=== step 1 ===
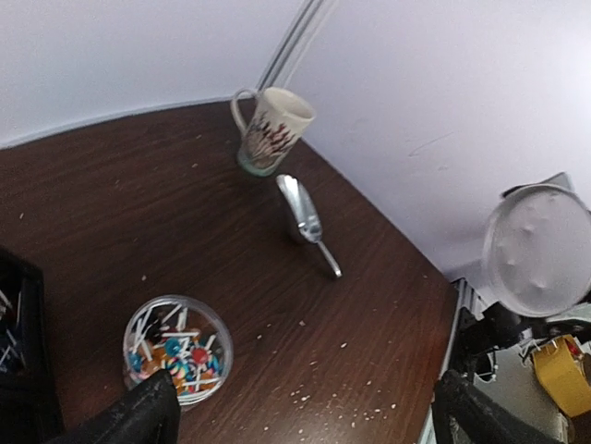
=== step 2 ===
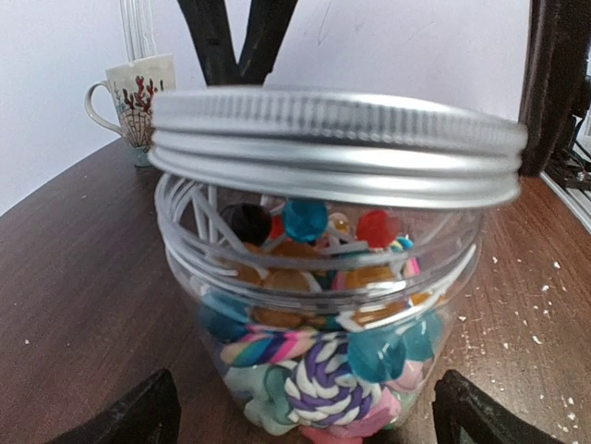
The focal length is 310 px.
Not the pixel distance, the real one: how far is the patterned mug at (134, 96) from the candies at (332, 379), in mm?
approx. 378 mm
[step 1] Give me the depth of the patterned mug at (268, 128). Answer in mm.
approx. 473 mm
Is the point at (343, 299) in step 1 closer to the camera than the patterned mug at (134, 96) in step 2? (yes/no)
no
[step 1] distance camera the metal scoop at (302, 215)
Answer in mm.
approx. 463 mm
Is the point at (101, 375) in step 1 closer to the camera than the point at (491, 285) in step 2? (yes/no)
no
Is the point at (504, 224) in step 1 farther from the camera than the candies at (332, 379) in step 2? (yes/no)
yes
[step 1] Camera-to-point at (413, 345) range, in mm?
approx. 478 mm
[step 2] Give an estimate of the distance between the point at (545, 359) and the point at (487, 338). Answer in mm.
approx. 36 mm
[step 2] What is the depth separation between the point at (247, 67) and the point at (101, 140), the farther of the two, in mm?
approx. 423 mm
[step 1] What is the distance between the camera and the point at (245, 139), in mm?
approx. 514 mm
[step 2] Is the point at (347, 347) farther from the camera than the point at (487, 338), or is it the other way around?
the point at (487, 338)
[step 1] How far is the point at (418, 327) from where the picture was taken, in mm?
approx. 516 mm
